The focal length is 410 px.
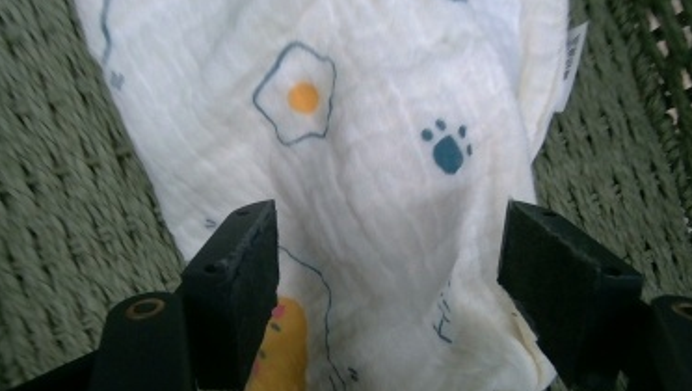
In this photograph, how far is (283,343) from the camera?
0.428 feet

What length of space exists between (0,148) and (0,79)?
0.079 feet

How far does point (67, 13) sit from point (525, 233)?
6.48 inches

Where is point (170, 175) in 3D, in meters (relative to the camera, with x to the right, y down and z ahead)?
(-0.056, -0.006, 0.130)

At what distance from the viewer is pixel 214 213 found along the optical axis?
0.409 feet

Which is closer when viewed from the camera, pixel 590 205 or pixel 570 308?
pixel 570 308

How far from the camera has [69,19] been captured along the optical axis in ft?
0.47

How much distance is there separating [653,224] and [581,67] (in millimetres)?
67

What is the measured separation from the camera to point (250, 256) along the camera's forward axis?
0.08 m

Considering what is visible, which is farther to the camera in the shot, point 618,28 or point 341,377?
point 618,28

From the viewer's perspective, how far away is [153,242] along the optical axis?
0.14 m

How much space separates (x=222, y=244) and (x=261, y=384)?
81mm

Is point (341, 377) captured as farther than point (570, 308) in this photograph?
Yes

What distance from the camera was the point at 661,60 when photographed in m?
0.14

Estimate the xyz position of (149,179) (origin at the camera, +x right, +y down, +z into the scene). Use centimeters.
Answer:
(-6.9, -0.5, 14.3)

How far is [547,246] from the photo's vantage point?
81 millimetres

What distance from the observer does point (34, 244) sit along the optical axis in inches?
5.59
